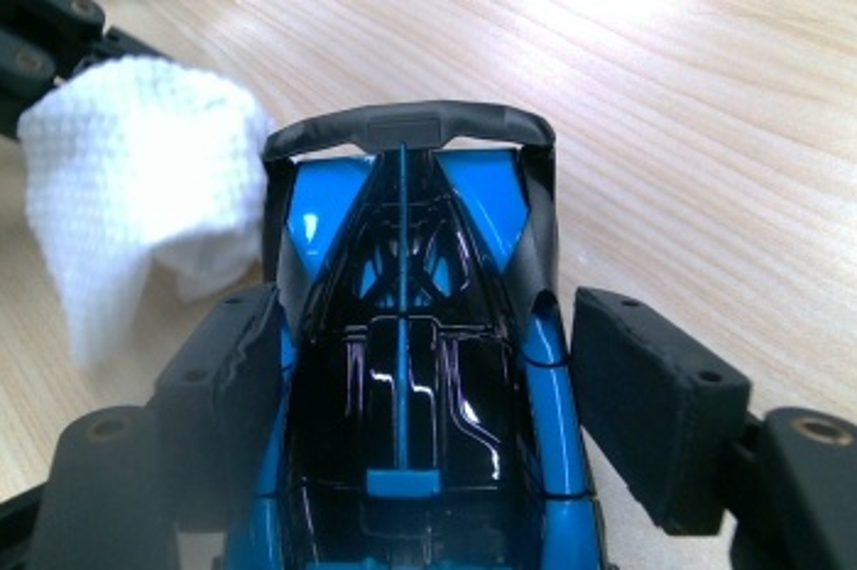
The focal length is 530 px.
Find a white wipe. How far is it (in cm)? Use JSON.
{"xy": [143, 138], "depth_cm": 11.4}
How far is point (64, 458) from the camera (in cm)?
5.3
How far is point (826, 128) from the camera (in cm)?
15.5
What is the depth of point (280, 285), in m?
0.113
